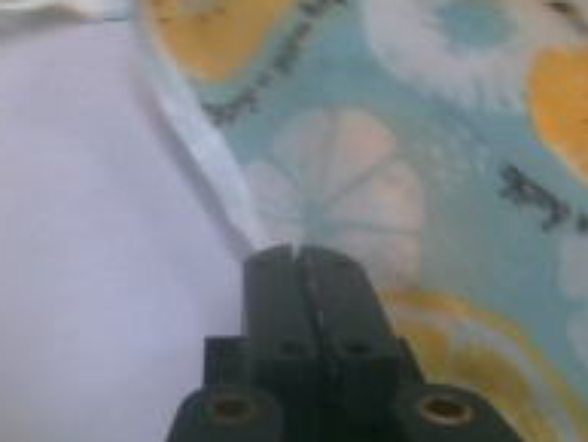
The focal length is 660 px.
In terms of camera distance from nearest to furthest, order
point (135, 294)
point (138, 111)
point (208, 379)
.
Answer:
point (208, 379) → point (135, 294) → point (138, 111)

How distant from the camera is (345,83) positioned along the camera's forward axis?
5.14 inches

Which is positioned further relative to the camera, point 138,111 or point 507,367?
point 138,111

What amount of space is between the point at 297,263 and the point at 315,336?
0.067ft

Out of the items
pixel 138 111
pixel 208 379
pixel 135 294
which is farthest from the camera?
pixel 138 111

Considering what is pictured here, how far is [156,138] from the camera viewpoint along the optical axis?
134 mm

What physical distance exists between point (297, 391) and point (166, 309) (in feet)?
0.12

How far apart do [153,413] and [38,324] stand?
3.0 cm

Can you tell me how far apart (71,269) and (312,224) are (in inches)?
1.70

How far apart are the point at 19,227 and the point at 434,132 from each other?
0.251 feet

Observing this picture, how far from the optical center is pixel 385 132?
0.12 metres

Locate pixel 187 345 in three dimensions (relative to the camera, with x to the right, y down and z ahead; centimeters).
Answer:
(-1.8, 2.0, 10.6)

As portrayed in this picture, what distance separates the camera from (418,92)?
0.13 metres

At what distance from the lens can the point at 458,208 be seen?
11.3 cm

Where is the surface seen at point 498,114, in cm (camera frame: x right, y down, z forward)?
(3.7, -1.9, 12.5)

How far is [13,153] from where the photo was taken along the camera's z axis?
0.13 metres

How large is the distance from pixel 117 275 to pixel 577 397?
7.3cm

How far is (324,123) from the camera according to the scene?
0.13m

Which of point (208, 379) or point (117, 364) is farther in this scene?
point (117, 364)

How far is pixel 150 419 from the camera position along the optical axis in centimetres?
11.2

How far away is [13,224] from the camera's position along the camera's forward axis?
0.12 meters

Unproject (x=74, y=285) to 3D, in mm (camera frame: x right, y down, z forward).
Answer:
(-39, 11, 115)

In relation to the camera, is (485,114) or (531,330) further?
(485,114)
